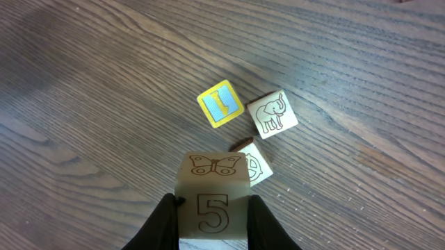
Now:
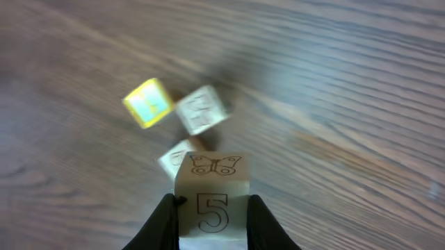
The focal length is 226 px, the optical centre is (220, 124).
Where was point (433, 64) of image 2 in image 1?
out of view
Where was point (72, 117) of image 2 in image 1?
[133, 111]
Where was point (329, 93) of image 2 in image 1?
[398, 109]
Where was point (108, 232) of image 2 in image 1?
hidden
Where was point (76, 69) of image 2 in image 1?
[144, 64]
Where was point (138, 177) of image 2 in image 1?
hidden
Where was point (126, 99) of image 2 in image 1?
[199, 97]
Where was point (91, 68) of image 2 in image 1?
[159, 65]
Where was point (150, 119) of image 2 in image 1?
[221, 119]
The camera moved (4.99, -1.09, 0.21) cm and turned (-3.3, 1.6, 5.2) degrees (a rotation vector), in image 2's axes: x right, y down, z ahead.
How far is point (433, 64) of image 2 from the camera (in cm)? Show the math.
Match in image 1: out of view, so can't triangulate
Estimated depth ≈ 17.5 cm
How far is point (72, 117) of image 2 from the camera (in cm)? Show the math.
Match in image 1: (133, 111)
Lens distortion: small
Corrected for the turn = (133, 111) rotated by (3.3, -1.6, -5.2) degrees = (124, 106)
Parallax in x = 124 − 72 = 52 px
Pixels from centre = 124 − 220 = -96 px
Depth = (focal length × move right − pixels from centre × move ahead) ÷ parallax = (226 × 4.99 − (-96) × 0.21) ÷ 52 = (1127.74 − (-20.16)) ÷ 52 = 1147.9 ÷ 52 = 22.1 cm
